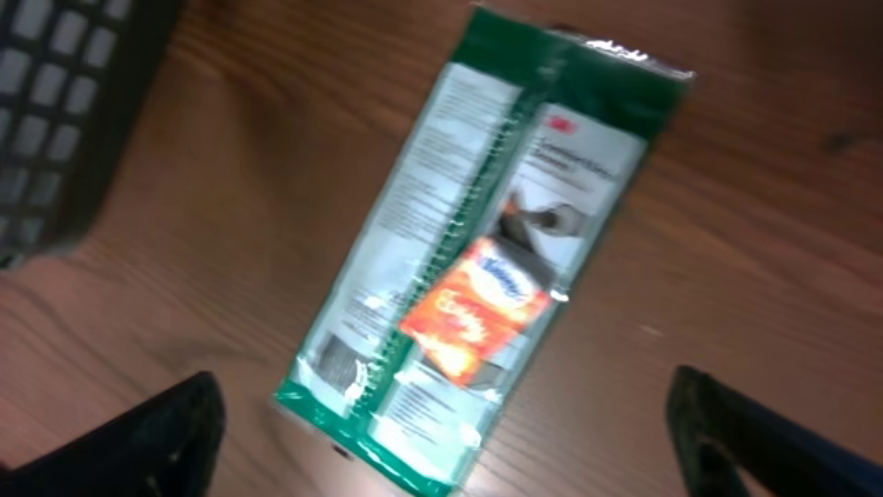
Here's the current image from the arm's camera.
Does the green package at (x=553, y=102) appear on the left or right relative to the tool tip? Tell me briefly.
The answer is right.

How far should I advance the hand so its fingertips are level with the green package? Tell me briefly.
The green package: 213 mm.

How big a vertical shift, in the gripper's own frame, aims the gripper at the green package? Tell me briefly.
A correction of 38 mm up.

